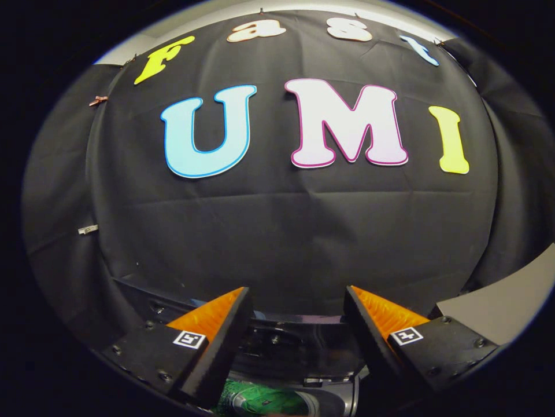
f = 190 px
From the viewpoint of this photo, the black cloth wall near (293, 232) is 50.6 centimetres away.
Looking through the camera, the surface at (276, 120) is about 45.7 centimetres away.
Measured in 3D, the distance from the surface at (387, 221) to the black cloth wall near (293, 232) is 27.2 centimetres.
For the surface at (374, 95) versus the surface at (166, 220), closer to the camera is the surface at (374, 95).
In camera coordinates, the surface at (189, 147) has a depth of 48.7 centimetres.
